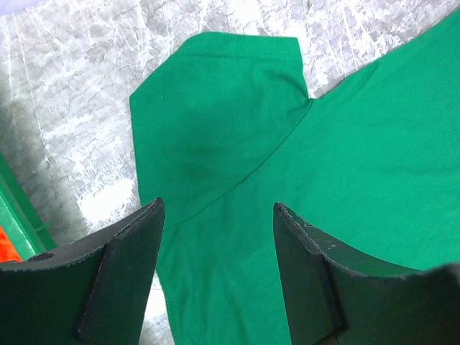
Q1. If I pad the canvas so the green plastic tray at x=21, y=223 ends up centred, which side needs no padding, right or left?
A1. right

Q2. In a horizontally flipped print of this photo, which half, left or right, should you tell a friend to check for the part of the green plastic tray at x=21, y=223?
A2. right

